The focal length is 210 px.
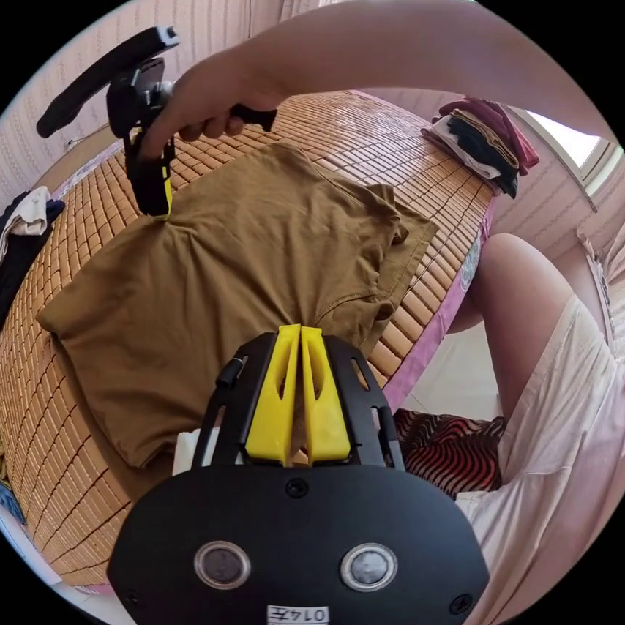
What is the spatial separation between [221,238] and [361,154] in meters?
0.34

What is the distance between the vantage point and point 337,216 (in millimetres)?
246

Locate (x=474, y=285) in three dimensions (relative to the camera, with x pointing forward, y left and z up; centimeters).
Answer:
(33.3, -32.0, 5.9)

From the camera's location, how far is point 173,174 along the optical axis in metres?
0.26

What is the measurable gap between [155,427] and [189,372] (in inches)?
2.47

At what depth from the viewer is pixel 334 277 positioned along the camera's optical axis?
0.21 m

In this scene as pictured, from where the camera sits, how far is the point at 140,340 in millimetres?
156

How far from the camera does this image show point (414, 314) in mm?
207

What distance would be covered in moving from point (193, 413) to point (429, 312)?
10.19 inches

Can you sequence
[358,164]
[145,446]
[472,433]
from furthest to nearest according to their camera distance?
[358,164] > [472,433] > [145,446]

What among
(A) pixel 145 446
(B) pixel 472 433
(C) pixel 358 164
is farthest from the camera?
(C) pixel 358 164

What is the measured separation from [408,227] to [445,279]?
87 mm

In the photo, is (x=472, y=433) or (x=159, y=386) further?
(x=472, y=433)

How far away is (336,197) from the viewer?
0.25m

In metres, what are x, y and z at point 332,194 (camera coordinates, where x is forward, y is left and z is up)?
(0.254, -0.028, 0.160)

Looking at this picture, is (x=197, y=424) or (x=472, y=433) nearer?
(x=197, y=424)

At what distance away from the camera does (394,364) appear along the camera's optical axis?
0.18m

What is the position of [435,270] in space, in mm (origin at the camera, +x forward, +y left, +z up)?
(239, -161, 57)

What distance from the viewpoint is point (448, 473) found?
0.21 meters

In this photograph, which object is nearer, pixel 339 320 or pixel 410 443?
pixel 339 320

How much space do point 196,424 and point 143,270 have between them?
0.578 ft

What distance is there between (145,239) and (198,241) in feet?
0.26

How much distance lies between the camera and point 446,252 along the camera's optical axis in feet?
0.85
